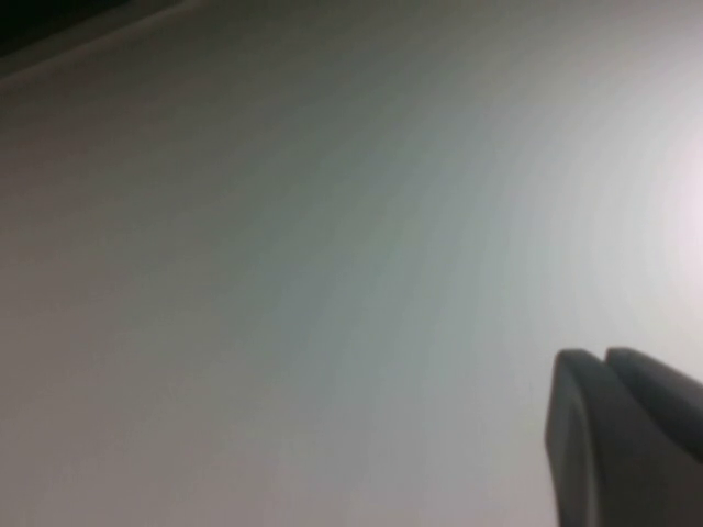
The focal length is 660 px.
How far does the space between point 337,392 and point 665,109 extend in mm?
457

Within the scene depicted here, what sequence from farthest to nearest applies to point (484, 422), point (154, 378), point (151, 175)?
point (151, 175)
point (154, 378)
point (484, 422)

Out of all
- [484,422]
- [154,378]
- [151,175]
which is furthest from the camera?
[151,175]

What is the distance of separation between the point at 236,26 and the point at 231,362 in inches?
20.26

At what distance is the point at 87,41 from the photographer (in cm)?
104.4

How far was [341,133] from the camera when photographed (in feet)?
2.783

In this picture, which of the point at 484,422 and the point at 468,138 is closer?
the point at 484,422

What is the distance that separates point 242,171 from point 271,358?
264 mm

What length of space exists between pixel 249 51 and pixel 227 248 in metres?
0.316

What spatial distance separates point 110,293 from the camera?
2.608ft

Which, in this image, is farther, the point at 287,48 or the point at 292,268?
the point at 287,48

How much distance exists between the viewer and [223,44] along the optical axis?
95.2 cm

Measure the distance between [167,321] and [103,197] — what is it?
22.4cm

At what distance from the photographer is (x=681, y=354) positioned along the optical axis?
1.852 ft

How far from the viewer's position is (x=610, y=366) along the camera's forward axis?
10.6 cm

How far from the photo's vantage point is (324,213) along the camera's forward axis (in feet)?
2.625

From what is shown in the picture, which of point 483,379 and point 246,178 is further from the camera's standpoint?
point 246,178

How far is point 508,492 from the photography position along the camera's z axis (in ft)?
1.857

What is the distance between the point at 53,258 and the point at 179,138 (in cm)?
22.5

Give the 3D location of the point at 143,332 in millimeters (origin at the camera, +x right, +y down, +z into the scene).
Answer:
(-228, 70, 760)

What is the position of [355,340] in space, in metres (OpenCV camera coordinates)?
(0.014, 0.075, 0.704)

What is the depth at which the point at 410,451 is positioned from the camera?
0.617 m

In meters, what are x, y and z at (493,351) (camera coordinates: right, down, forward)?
(0.147, 0.079, 0.643)
